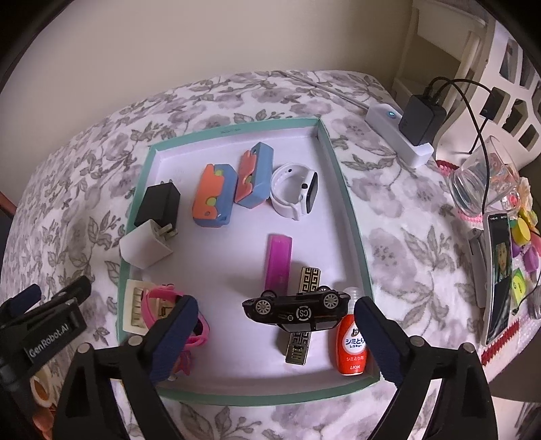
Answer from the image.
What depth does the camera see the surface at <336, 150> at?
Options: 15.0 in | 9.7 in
9.7 in
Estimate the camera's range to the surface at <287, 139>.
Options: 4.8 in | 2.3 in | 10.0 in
10.0 in
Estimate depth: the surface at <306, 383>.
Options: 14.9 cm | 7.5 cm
14.9 cm
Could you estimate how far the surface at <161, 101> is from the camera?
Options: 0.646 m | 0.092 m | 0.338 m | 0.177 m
0.338 m
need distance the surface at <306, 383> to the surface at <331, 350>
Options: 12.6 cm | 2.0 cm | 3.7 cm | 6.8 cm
3.7 cm
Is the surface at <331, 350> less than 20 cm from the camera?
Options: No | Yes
Yes
